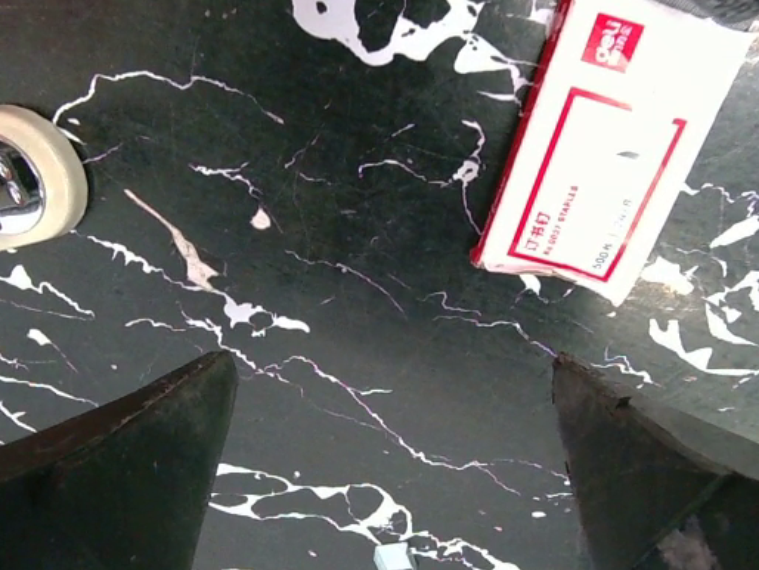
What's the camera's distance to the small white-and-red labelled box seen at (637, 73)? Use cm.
Its depth is about 12.2 centimeters.

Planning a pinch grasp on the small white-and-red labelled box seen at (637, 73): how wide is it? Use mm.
My estimate is 39 millimeters.

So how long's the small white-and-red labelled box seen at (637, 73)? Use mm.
It comes to about 63 millimeters.

